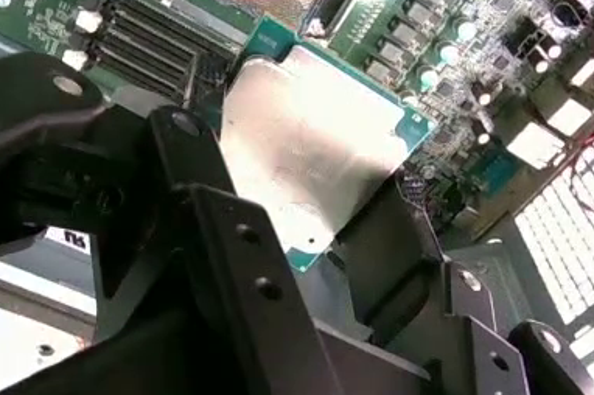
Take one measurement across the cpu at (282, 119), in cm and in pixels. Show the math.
Real size ~ 4.4 cm
Edge pixels: (235, 77), (368, 197)
Size in the image = sqrt((368 - 235)**2 + (197 - 77)**2) = 179 px
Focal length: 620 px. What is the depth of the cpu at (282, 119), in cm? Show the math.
Distance = focal length * real size / size in the image = 620 * 4.4 / 179 = 15.2 cm
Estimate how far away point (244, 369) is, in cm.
7.2
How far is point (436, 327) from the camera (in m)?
0.12
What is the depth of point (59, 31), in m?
0.30
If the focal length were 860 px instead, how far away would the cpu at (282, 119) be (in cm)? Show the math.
Distance = focal length * real size / size in the image = 860 * 4.4 / 179 = 21.1 cm
